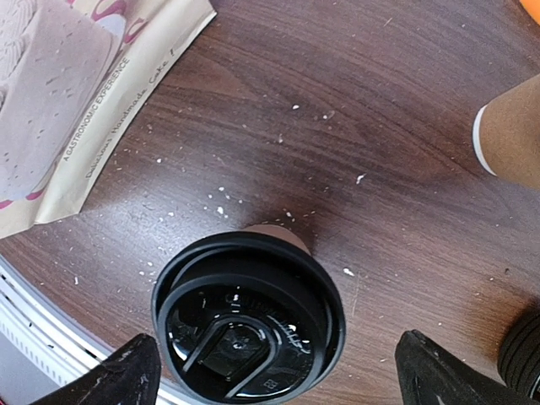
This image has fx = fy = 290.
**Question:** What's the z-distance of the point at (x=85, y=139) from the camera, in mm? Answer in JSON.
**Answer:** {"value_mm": 164}

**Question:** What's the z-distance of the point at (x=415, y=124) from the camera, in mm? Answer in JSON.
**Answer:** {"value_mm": 185}

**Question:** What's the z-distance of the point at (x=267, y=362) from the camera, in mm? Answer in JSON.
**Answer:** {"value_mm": 100}

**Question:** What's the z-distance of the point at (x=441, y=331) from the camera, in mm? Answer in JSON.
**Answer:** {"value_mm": 201}

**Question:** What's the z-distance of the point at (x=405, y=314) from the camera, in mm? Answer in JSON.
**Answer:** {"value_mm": 203}

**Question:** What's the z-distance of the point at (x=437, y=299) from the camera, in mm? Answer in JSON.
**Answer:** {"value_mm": 199}

